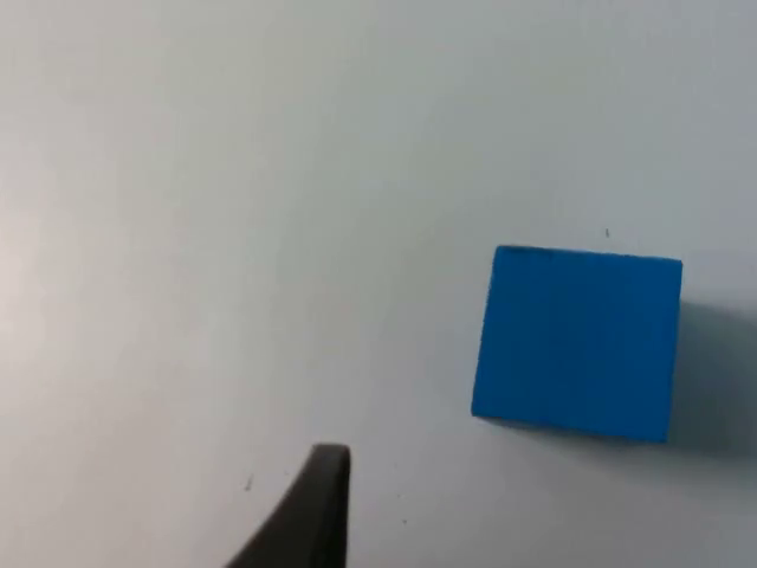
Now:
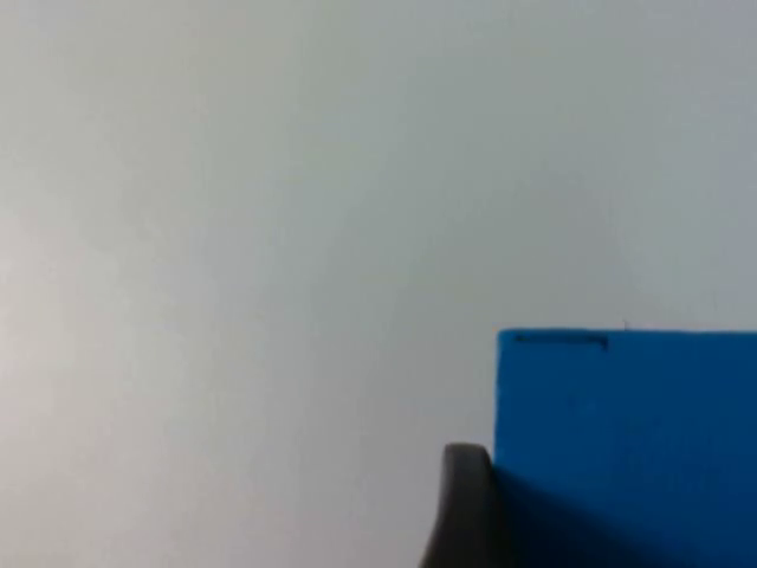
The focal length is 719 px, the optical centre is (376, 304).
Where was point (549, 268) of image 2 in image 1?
[554, 176]
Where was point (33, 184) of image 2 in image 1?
[130, 99]
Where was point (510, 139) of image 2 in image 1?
[528, 70]
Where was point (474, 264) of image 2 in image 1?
[494, 172]
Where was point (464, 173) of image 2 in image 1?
[489, 97]
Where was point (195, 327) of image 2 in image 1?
[264, 218]
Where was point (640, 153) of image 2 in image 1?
[634, 84]
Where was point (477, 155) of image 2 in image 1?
[501, 83]
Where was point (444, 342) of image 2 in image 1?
[466, 234]
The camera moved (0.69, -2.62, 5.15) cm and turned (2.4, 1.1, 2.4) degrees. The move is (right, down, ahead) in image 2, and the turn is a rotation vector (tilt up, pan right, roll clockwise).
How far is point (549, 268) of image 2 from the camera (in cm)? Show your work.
In image 1: (554, 176)
Lens distortion: small
With the camera's turn undone = (554, 176) rotated by (-2.4, -1.1, -2.4) degrees = (533, 200)
Shift in y = 200 − 268 = -68 px
Pixels from centre = 200 − 304 = -104 px
Depth = (focal length × move down − pixels from centre × move ahead) ÷ shift = (719 × (-2.62) − (-104) × 5.15) ÷ (-68) = (-1883.78 − (-535.6)) ÷ (-68) = -1348.18 ÷ (-68) = 19.8 cm
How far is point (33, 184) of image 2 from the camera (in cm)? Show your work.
In image 1: (130, 99)
Lens distortion: small
With the camera's turn undone = (130, 99) rotated by (-2.4, -1.1, -2.4) degrees = (109, 141)
Shift in x = 109 − 33 = 76 px
Pixels from centre = 109 − 376 = -267 px
Depth = (focal length × move right − pixels from centre × move ahead) ÷ shift = (719 × 0.69 − (-267) × 5.15) ÷ 76 = (496.11 − (-1375.05)) ÷ 76 = 1871.16 ÷ 76 = 24.6 cm
